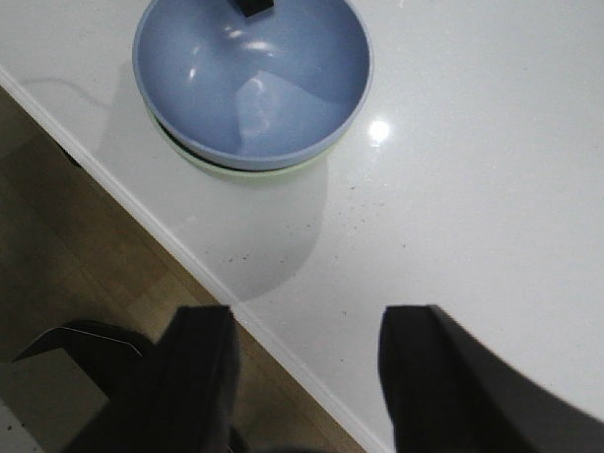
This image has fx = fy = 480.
**Looking at this photo, what's the depth of the point at column 538, row 429 (centimeters)? Return JSON.**
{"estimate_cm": 6.9}

**Does the point at column 309, row 91 or the point at column 502, row 407 sit farther from the camera? Return JSON.**
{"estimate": "point at column 309, row 91"}

**distance from camera to the point at column 352, row 370 (centimeters)? Return JSON.**
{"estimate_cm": 30.2}

**The point at column 520, row 442 to the point at column 352, row 370, how far (centimeters)? Return JSON.**
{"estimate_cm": 24.2}

**What's the camera's distance to the point at column 520, row 442 (centimeters)? Return JSON.**
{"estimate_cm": 6.7}

